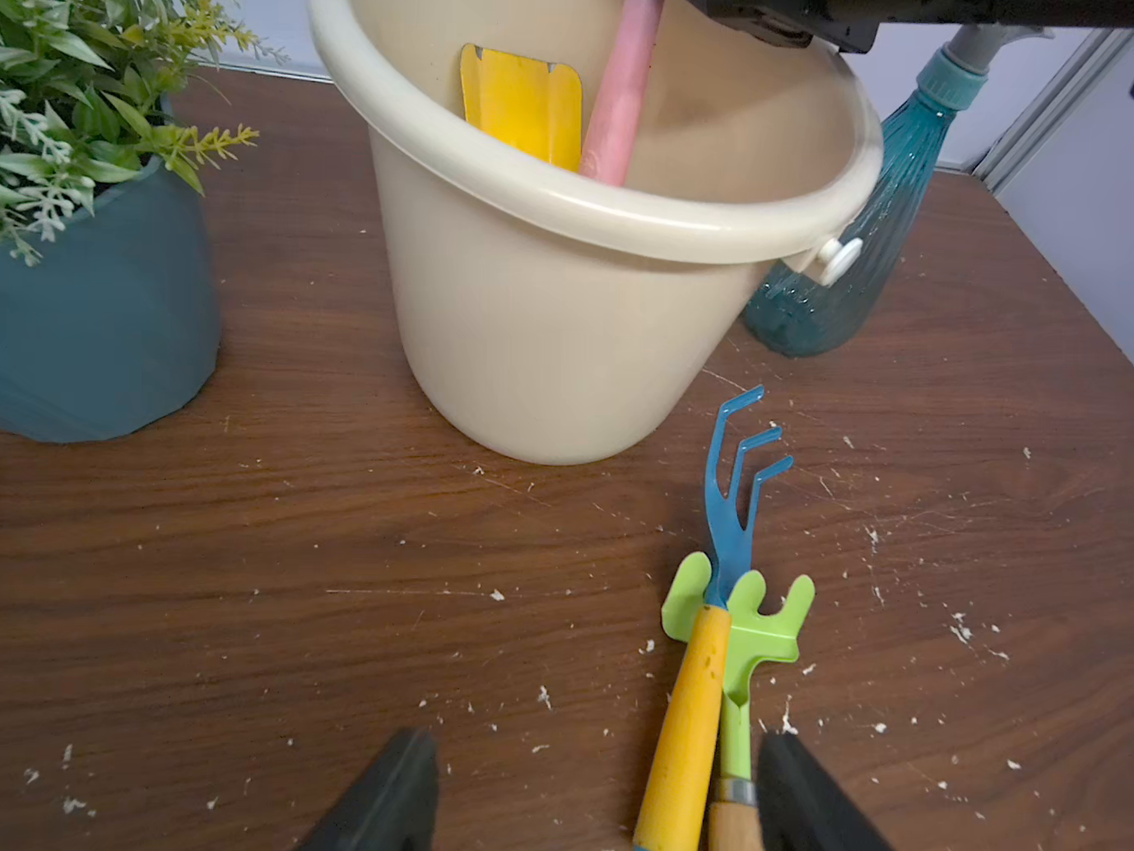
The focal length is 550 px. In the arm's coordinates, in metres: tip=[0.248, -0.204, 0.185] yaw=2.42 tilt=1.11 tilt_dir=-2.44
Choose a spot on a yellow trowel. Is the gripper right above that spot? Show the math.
Yellow trowel: pixel (525, 106)
Where the gripper would land: (476, 801)
Error right in the image ~ -0.020 m, after correcting for the viewing angle (in raw pixels, the point is right of the landing spot)
Error up in the image ~ 0.285 m
Image right, in the arm's axes = (cos(yaw), sin(yaw)) = (cos(2.42), sin(2.42)) = (-0.751, 0.661)
Image up, in the arm's axes = (-sin(yaw), cos(yaw)) = (-0.661, -0.751)
Move = error right * image right + error up * image up = -0.020 * (-0.751, 0.661) + 0.285 * (-0.661, -0.751) = (-0.173, -0.227) m
Target = tip + move = (0.248, -0.204) + (-0.173, -0.227) = (0.075, -0.431) m
Distance to move = sqrt((-0.173)**2 + (-0.227)**2) = 0.285 m
Lined up (within 0.02 m)? 0.285 >= 0.02, so no
